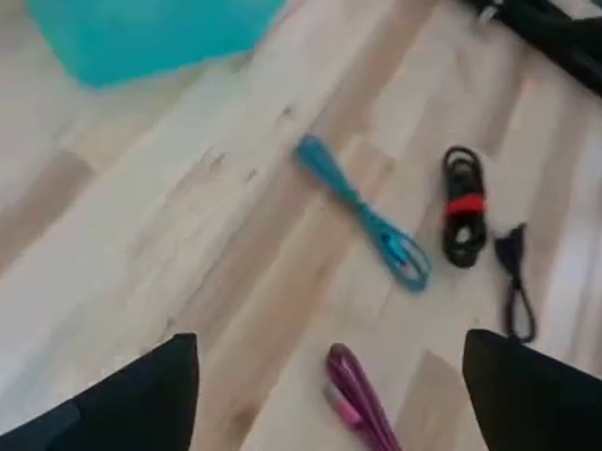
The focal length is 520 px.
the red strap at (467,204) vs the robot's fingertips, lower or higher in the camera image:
higher
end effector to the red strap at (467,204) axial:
12.8 in
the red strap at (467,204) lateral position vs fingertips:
5.6 in right
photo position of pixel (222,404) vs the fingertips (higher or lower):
lower
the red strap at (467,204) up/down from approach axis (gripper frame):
1.7 in down
